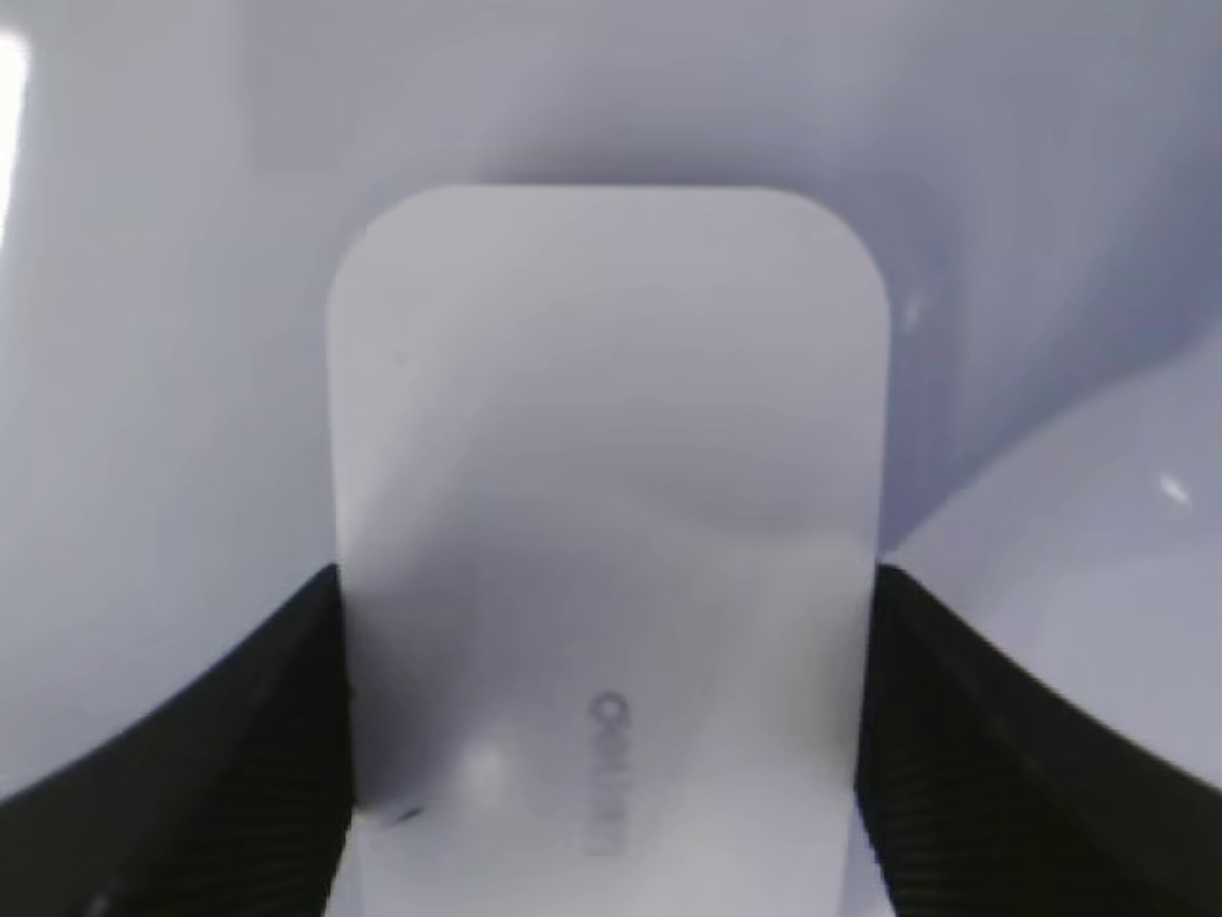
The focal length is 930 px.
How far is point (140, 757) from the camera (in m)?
0.076
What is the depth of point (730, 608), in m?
0.112
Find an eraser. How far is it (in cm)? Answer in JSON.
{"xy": [606, 421], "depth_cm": 10.7}
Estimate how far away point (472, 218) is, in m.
0.102
